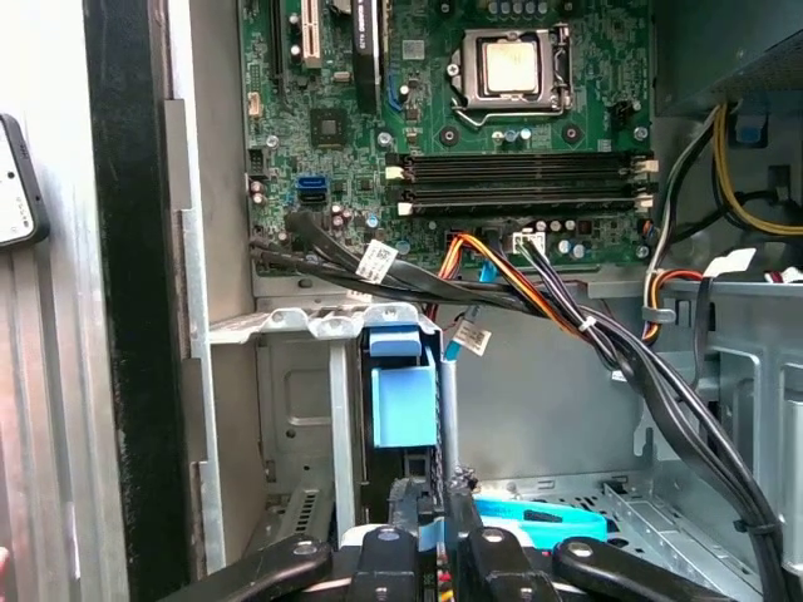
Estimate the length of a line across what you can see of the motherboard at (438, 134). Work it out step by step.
Actual size ≈ 24.2 cm
Edge pixels: (246, 134), (649, 134)
Size in pixels = 649 - 246 = 403 px
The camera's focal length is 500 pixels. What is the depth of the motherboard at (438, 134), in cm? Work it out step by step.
Depth = focal length × actual size / size in pixels = 500 × 24.2 / 403 = 30.0 cm
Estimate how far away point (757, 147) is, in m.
0.317
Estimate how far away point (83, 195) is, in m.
0.302
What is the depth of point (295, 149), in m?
0.291
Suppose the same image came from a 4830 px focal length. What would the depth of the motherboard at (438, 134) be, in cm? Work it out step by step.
Depth = focal length × actual size / size in pixels = 4830 × 24.2 / 403 = 290.0 cm
